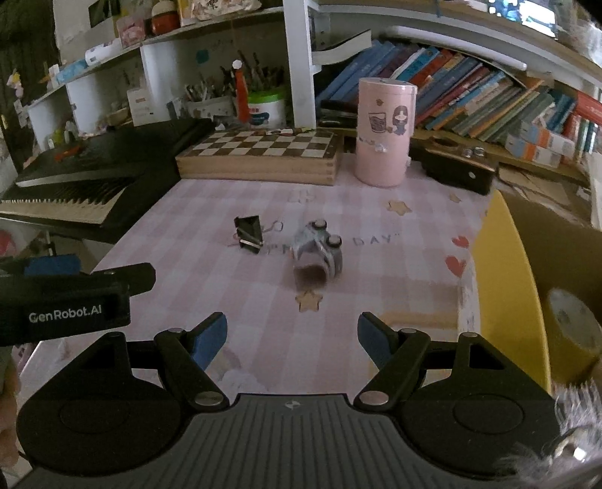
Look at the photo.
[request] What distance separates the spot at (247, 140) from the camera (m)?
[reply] 0.490
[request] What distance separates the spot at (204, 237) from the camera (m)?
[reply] 0.354
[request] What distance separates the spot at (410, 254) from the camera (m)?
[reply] 0.305
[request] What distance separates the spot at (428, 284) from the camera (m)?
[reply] 0.269
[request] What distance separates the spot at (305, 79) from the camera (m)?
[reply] 0.455
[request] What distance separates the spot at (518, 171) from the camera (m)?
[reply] 0.443
